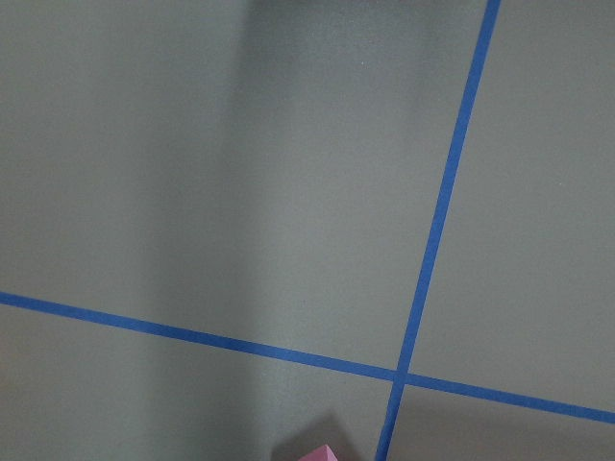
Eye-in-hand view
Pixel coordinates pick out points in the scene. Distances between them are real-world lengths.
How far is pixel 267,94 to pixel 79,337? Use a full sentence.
The distance separating pixel 267,94 and pixel 79,337 is roughly 25.8 centimeters.
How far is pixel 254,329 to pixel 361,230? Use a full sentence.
The distance separating pixel 254,329 and pixel 361,230 is roughly 12.4 centimeters.
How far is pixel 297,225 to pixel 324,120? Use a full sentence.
The distance separating pixel 297,225 and pixel 324,120 is roughly 8.8 centimeters.
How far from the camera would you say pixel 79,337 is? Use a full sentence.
Measured from the camera, pixel 79,337 is 37.5 centimeters away.
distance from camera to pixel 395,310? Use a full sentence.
The distance between the lens and pixel 395,310 is 37.5 centimeters.
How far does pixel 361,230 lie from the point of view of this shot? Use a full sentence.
Seen from the camera, pixel 361,230 lies at a depth of 36.8 centimeters.
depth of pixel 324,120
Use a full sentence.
The camera sees pixel 324,120 at a depth of 35.8 centimeters.
